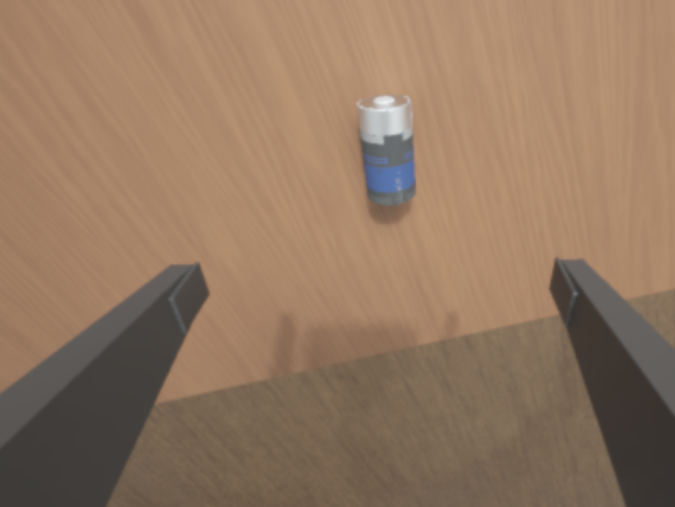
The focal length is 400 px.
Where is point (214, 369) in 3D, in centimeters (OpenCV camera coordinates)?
(-8.7, 8.3, 34.5)

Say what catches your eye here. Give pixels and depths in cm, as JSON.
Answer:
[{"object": "battery", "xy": [387, 149], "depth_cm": 18.2}]

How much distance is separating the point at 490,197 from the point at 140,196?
20.1cm

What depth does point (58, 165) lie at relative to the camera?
24.9 centimetres

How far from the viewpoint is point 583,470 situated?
74.04 inches

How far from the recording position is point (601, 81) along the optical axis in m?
0.167

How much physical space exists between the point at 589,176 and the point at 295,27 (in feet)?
0.565

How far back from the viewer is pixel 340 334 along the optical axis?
303 millimetres

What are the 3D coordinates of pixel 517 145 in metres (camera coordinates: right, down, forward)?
(0.096, -0.057, 0.195)

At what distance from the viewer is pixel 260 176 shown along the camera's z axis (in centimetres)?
23.3

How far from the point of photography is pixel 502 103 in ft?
0.600

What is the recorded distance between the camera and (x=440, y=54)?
17.5 cm

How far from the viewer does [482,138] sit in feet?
0.644
